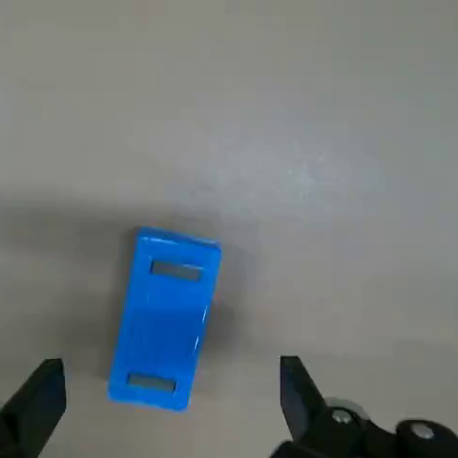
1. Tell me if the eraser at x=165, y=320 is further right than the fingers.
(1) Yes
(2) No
2
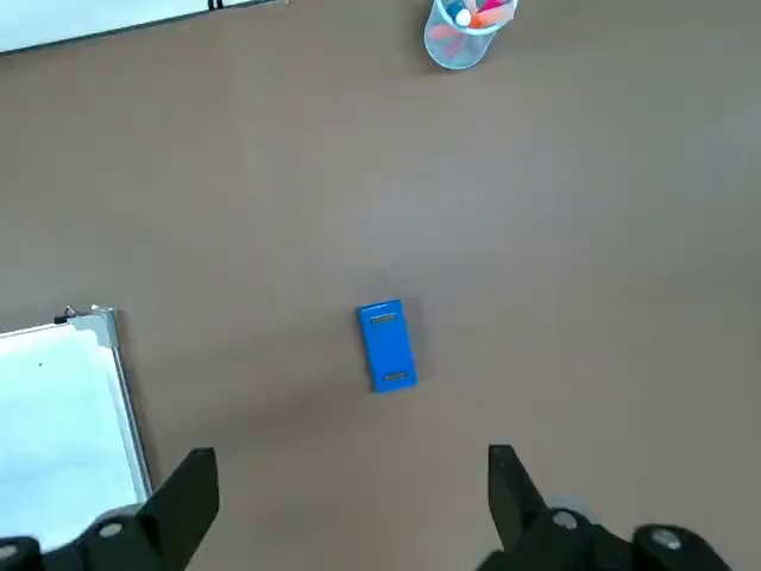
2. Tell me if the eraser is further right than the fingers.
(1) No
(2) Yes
2
